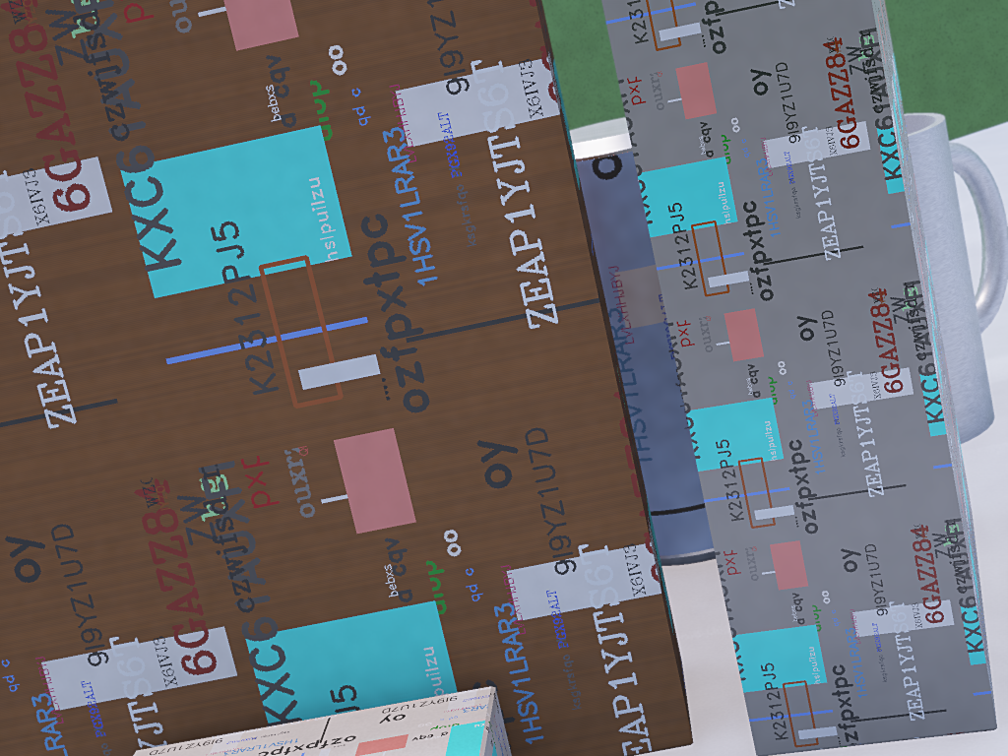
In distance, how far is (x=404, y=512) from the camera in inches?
17.58

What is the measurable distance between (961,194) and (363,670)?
71.2 cm

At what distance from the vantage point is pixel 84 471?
1.467ft

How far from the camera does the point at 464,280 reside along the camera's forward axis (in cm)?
43.3

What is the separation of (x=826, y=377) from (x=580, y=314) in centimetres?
5.8

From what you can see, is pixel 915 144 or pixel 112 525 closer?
pixel 112 525

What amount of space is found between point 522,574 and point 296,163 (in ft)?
0.361

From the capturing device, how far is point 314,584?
0.452 meters

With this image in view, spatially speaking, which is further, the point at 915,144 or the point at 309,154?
the point at 915,144

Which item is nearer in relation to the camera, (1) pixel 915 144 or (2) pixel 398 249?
(2) pixel 398 249

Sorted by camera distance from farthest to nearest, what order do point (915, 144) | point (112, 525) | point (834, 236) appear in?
point (915, 144), point (112, 525), point (834, 236)

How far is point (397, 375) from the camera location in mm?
439

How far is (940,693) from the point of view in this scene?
1.412ft

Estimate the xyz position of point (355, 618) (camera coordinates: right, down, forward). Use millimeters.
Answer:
(-36, 58, 453)

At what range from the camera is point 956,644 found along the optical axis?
427 mm

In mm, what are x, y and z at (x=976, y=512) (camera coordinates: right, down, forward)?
(143, 41, 572)

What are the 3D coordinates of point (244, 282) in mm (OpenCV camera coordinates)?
(-60, -22, 435)

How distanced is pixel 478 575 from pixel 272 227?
9.6 cm

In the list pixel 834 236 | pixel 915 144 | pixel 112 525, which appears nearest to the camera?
pixel 834 236

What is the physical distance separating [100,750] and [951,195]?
0.337 meters

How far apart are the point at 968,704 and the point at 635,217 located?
18.6 centimetres

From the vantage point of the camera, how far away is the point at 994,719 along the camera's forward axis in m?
0.430

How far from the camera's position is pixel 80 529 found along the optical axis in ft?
1.478
